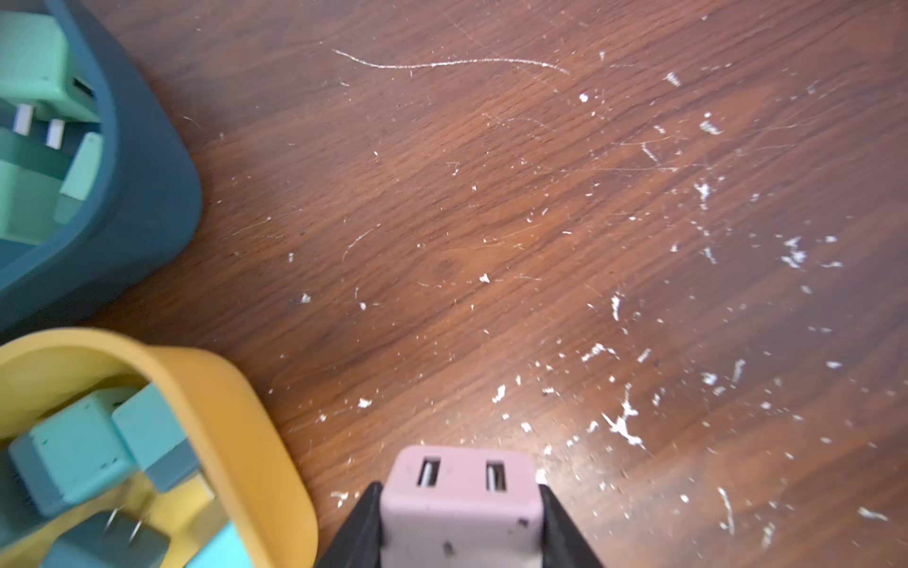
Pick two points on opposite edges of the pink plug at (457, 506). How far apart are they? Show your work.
Real span ≈ 3.7 cm
Opposite edges: (379, 506), (543, 506)
Span in pixels = 543 - 379 = 164 px
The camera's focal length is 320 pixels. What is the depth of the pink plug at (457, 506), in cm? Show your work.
Depth = focal length × real span / span in pixels = 320 × 3.7 / 164 = 7.2 cm
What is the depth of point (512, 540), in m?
0.072
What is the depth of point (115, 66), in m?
0.142
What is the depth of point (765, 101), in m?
0.200
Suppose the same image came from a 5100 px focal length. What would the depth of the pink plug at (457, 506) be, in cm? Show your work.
Depth = focal length × real span / span in pixels = 5100 × 3.7 / 164 = 115.1 cm
